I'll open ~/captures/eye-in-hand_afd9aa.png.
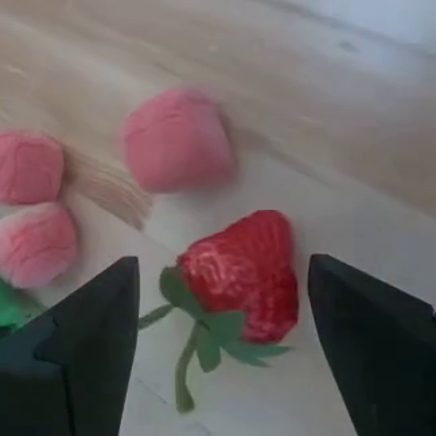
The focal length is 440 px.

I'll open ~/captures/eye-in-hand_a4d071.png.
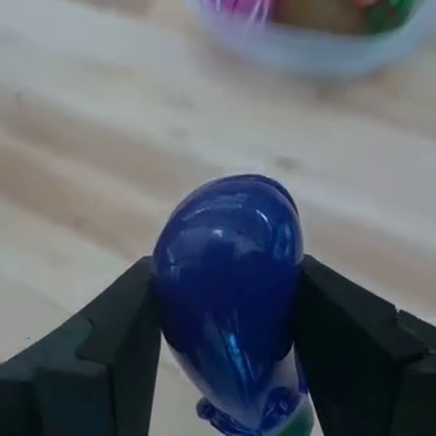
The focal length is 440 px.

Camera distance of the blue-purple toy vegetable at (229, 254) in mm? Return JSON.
{"estimate_mm": 87}
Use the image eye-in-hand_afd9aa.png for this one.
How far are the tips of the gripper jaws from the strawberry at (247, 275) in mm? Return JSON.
{"estimate_mm": 11}
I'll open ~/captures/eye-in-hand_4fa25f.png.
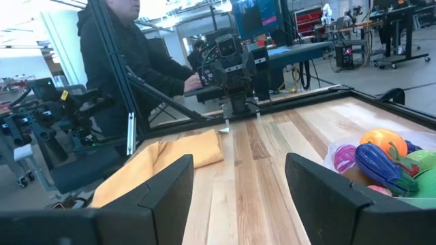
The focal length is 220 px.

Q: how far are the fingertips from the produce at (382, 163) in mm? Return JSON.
{"estimate_mm": 238}
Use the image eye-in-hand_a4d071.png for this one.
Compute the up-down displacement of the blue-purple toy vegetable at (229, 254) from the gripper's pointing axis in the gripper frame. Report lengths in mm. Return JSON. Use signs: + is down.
{"down_mm": -14}
